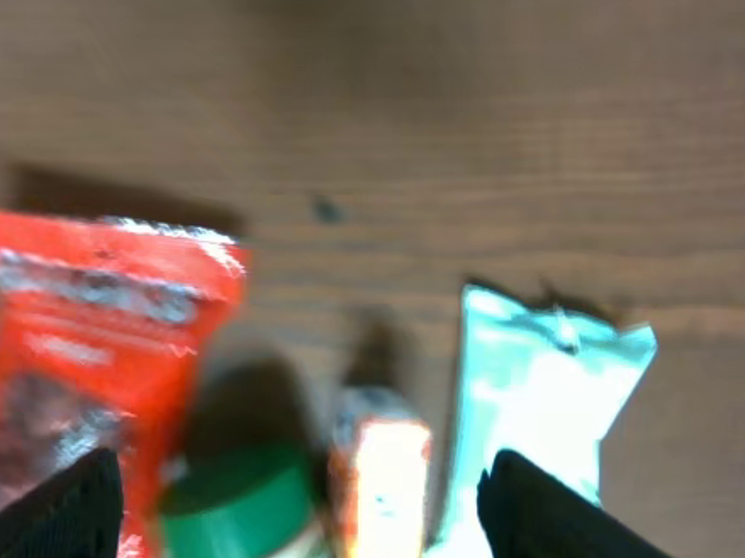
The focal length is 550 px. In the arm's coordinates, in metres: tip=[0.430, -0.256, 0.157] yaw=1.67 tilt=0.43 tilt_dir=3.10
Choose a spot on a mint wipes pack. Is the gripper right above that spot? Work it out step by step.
Mint wipes pack: at (552, 367)
Going straight down, the gripper lands at: (272, 344)
Gap right in the image ≈ 0.122 m
Gap up in the image ≈ -0.006 m
Image right, in the arm's axes = (cos(yaw), sin(yaw)) = (cos(1.67), sin(1.67)) = (-0.099, 0.995)
Image up, in the arm's axes = (-sin(yaw), cos(yaw)) = (-0.995, -0.099)
Move = gap right × image right + gap up × image up = 0.122 × (-0.099, 0.995) + (-0.006) × (-0.995, -0.099) = (-0.006, 0.122) m
New position = tip + move = (0.430, -0.256) + (-0.006, 0.122) = (0.424, -0.134) m
Length of the move = √((-0.006)² + 0.122²) = 0.122 m
Lined up (within 0.02 m)? 0.122 ≥ 0.02, so no
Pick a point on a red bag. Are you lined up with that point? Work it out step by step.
Red bag: at (121, 289)
Going straight down, the gripper lands at: (272, 344)
Gap right in the image ≈ -0.063 m
Gap up in the image ≈ 0.027 m
Image right, in the arm's axes = (cos(yaw), sin(yaw)) = (cos(1.67), sin(1.67)) = (-0.099, 0.995)
Image up, in the arm's axes = (-sin(yaw), cos(yaw)) = (-0.995, -0.099)
Move = gap right × image right + gap up × image up = -0.063 × (-0.099, 0.995) + 0.027 × (-0.995, -0.099) = (-0.021, -0.065) m
New position = tip + move = (0.430, -0.256) + (-0.021, -0.065) = (0.409, -0.321) m
Length of the move = √((-0.021)² + (-0.065)²) = 0.068 m
Lined up (within 0.02 m)? 0.068 ≥ 0.02, so no
